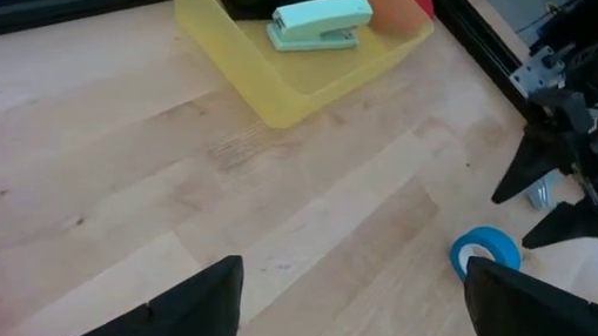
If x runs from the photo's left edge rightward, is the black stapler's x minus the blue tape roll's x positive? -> No.
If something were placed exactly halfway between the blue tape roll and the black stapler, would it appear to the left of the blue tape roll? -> Yes.
